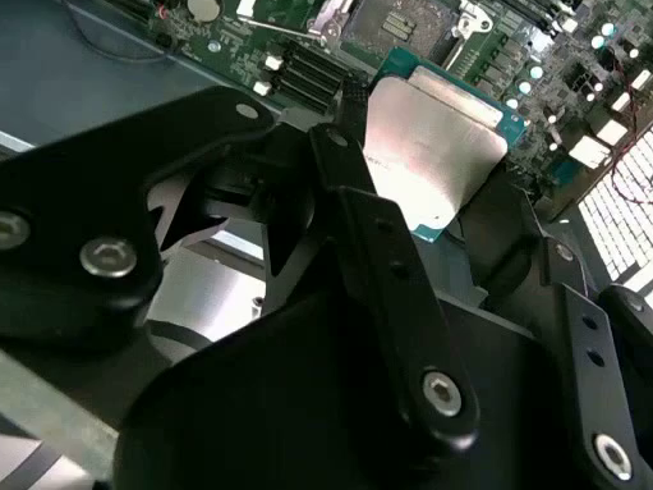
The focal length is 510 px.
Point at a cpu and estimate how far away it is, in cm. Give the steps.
Location: (432, 151)
Edges: (368, 100), (478, 186)
Span in pixels = √((478 - 368)² + (186 - 100)²) = 140 px
Actual span ≈ 4.2 cm
Distance = focal length · actual span / span in pixels = 510 · 4.2 / 140 = 15.3 cm
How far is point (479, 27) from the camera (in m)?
0.32
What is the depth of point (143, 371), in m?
0.06
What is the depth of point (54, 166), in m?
0.07
